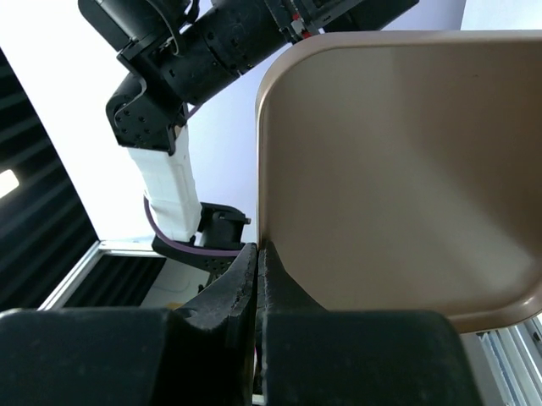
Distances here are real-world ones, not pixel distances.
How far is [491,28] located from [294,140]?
17.07 inches

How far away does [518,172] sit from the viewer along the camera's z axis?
15.2cm

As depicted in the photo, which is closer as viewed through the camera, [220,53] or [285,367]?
[285,367]

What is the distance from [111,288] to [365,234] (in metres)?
2.646

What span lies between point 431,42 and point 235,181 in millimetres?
717

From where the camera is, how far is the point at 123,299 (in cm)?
254.5

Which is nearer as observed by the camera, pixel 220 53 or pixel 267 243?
pixel 267 243

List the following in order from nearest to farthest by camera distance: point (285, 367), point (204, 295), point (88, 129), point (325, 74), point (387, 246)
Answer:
point (285, 367)
point (204, 295)
point (325, 74)
point (387, 246)
point (88, 129)

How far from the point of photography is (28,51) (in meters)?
0.704

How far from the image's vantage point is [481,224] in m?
0.168

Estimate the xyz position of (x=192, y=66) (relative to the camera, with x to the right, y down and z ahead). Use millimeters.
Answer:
(-67, -117, 280)

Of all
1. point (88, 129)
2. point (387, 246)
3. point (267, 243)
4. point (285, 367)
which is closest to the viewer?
point (285, 367)

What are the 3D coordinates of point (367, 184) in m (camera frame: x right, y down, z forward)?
(0.043, -0.009, 0.151)

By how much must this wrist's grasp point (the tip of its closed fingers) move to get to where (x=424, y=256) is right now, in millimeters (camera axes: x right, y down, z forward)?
(85, 8, 25)

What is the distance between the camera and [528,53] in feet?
0.391

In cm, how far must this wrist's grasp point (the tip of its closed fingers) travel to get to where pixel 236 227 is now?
35.4

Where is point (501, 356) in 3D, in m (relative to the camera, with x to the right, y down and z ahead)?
(0.260, 0.172, 0.375)

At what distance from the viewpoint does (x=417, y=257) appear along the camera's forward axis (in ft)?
0.571

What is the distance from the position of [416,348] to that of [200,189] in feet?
2.775

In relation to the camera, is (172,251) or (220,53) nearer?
(220,53)

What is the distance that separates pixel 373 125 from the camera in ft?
0.440

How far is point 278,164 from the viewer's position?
0.134m

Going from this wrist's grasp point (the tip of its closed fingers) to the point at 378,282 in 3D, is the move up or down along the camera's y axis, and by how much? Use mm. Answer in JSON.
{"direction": "down", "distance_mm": 22}

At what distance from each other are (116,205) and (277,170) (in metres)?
0.926

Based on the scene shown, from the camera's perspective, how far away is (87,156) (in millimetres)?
849

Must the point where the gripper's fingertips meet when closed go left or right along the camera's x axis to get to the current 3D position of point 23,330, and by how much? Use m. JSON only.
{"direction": "left", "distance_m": 0.019}

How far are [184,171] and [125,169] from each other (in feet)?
1.743
